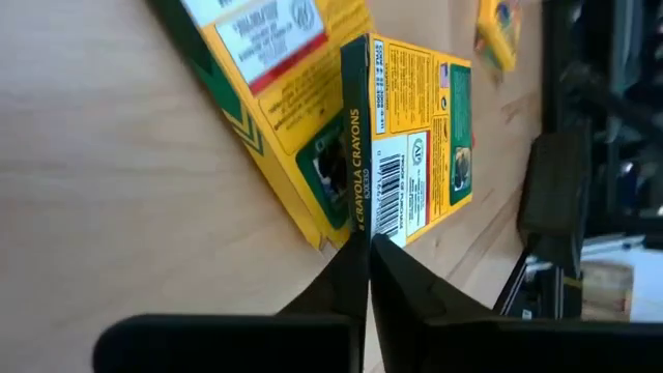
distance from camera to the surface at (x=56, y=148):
0.079 m
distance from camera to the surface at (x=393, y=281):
0.074 m
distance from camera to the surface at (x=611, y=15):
0.435 m
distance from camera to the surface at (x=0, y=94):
0.071 m
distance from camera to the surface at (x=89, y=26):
0.081 m
